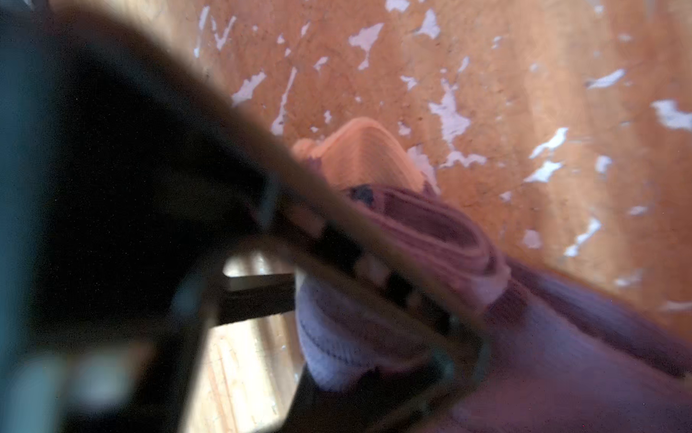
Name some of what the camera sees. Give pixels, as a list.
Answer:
- sock (439, 242)

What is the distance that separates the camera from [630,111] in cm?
8.0

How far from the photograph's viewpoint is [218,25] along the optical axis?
4.77 inches

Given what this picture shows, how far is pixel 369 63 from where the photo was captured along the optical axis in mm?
102

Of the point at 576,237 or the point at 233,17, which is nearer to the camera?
the point at 576,237

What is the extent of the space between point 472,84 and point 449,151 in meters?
0.023

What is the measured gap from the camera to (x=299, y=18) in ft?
0.356

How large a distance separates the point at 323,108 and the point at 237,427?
0.549 ft

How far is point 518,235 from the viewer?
0.307 ft

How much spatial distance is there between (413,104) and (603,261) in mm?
81

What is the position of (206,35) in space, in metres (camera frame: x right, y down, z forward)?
(-0.069, -0.084, 0.124)

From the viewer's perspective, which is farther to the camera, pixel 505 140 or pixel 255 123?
pixel 255 123

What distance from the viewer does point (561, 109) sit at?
0.085 m

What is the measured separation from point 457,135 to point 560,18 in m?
0.044

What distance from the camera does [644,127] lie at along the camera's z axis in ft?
0.262

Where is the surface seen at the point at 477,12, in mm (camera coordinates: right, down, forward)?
(46, -67, 89)

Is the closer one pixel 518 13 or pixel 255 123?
pixel 518 13

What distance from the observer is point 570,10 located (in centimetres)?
8.2
